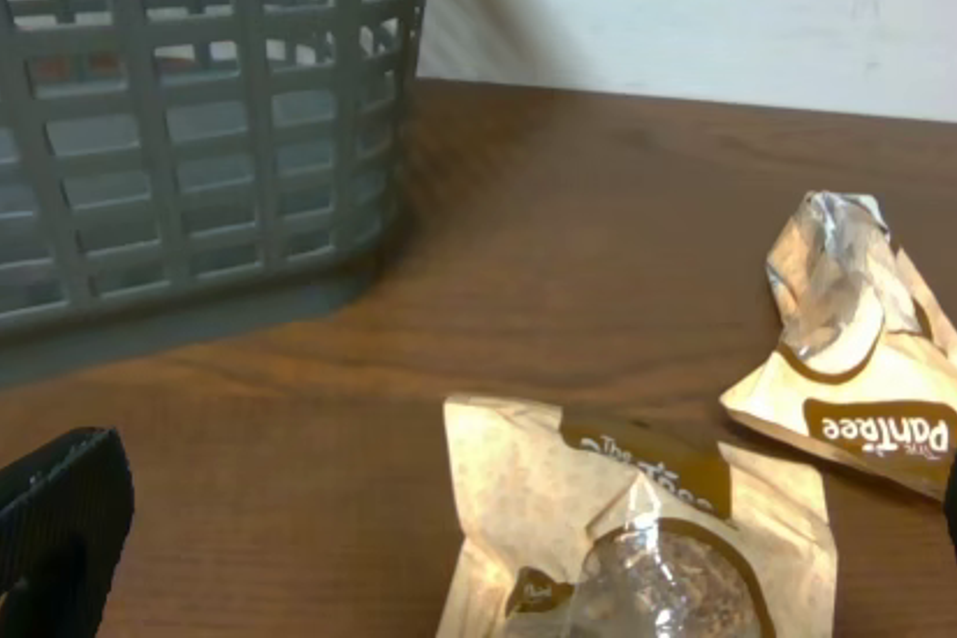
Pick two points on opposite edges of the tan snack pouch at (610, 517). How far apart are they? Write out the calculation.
True span ≈ 14.1 cm
Endpoints: (459, 517), (826, 517)
Span in the image = 826 - 459 = 367 px
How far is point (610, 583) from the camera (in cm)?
23.1
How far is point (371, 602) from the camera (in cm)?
25.2
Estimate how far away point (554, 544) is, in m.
0.241
